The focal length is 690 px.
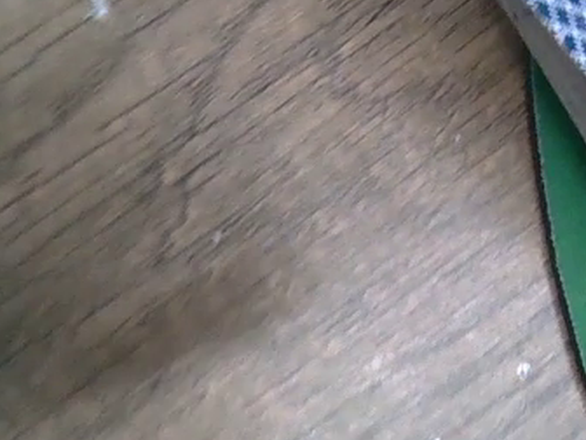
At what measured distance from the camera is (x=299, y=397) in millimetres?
130

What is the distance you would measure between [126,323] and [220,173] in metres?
0.030

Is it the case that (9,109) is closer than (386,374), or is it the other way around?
(9,109)

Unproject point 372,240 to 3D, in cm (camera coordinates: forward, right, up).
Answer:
(13.0, 1.5, -0.4)

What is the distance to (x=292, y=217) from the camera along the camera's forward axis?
0.411 ft

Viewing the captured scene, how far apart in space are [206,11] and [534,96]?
0.065 metres

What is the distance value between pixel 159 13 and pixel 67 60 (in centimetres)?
1.6

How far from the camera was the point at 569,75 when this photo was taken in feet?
0.371

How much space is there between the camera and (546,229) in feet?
0.460

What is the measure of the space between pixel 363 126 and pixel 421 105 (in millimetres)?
12

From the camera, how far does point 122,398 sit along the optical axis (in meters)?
0.121

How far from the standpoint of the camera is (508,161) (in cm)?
13.6

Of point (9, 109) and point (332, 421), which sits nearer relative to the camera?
point (9, 109)

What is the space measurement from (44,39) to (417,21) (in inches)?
2.48

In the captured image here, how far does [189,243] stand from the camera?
0.121 metres

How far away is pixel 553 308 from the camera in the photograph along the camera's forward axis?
0.143 m

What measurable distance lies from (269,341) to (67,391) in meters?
0.035

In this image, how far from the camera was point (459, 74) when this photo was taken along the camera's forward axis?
5.14 inches

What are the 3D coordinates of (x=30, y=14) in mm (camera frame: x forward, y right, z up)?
(111, -39, 30)

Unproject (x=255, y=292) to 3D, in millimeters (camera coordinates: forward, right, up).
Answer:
(125, -6, -13)
